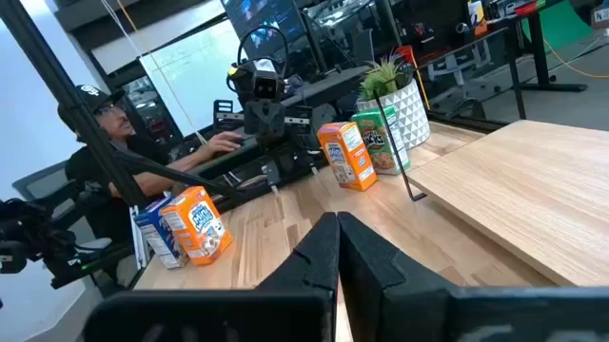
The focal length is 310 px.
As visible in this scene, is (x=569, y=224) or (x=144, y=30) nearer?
(x=569, y=224)

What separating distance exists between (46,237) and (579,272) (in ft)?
3.17

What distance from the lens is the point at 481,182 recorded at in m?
0.36

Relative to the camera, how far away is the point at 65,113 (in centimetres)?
68.7

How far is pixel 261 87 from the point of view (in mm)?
587

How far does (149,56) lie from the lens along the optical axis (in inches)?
108.83

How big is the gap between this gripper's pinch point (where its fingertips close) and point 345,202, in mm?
452

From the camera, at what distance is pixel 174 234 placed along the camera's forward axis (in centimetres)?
54.0

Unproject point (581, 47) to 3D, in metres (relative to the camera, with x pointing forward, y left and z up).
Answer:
(3.202, -2.843, 1.319)

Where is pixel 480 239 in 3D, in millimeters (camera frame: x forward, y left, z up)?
(343, -190, -75)

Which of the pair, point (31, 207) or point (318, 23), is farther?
point (318, 23)

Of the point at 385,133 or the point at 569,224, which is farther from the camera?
the point at 385,133

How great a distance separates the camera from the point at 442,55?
7.078ft

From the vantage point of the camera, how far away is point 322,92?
43.67 inches

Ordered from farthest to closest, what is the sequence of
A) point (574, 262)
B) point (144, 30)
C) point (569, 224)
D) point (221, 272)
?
1. point (144, 30)
2. point (221, 272)
3. point (569, 224)
4. point (574, 262)

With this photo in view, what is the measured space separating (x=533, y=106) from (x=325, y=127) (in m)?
2.69

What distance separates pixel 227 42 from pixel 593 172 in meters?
3.00

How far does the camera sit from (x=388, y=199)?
0.51 metres

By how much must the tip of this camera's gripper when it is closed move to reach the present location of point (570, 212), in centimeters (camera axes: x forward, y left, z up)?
(15.5, -21.5, -1.6)

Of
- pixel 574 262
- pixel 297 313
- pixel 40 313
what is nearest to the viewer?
pixel 297 313

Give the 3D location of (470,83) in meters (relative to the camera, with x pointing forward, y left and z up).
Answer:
(3.357, -1.756, 0.983)

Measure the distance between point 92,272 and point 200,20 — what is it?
8.822ft

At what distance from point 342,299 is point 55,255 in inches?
29.98

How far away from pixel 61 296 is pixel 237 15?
2558 mm

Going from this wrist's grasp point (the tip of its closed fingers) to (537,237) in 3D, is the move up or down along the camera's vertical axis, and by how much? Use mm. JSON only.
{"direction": "down", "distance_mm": 36}

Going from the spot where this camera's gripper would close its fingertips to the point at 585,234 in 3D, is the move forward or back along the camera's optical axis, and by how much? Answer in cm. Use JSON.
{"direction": "forward", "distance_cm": 13.0}

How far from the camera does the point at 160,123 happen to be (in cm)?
285.1
